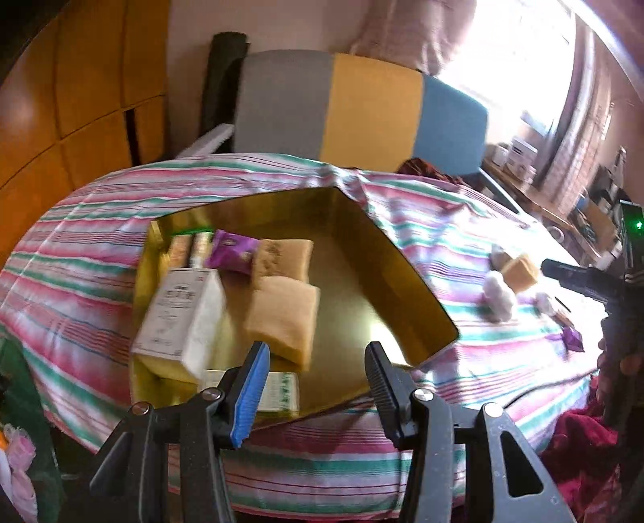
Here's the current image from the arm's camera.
> By how much does the camera's distance to the spot at pixel (471, 131) exceed its distance to the spot at pixel (342, 479), in centimeters?
About 65.1cm.
> Let me check the distance from the spot at pixel (331, 296) to the spot at pixel (331, 225). (in centimeters)
About 13.4cm.
> Depth estimate for the spot at pixel (229, 387), please. (in centimeters)
About 7.9cm.
> Can you tell me whether the spot at pixel (331, 296) or the spot at pixel (370, 149) is closer to the camera?
The spot at pixel (331, 296).
> The spot at pixel (331, 225) is it farther from camera than the spot at pixel (130, 276)? Answer yes or no.
Yes.
> How far would I have to move to get from the spot at pixel (130, 276) to the spot at pixel (342, 479) in a straight line, in centimeters?
About 33.3cm.
